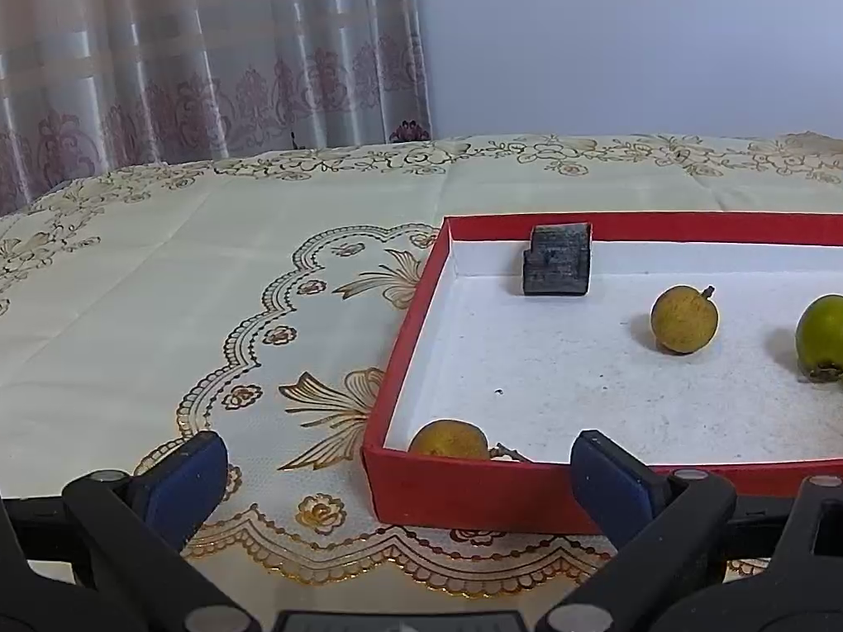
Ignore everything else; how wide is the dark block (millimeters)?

From the image, the width of the dark block is estimated at 33 mm.

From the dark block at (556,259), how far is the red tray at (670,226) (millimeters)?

As the crow flies, the dark block to the red tray is 77 mm.

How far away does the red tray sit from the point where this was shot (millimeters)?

The red tray has a depth from the camera of 315 mm.

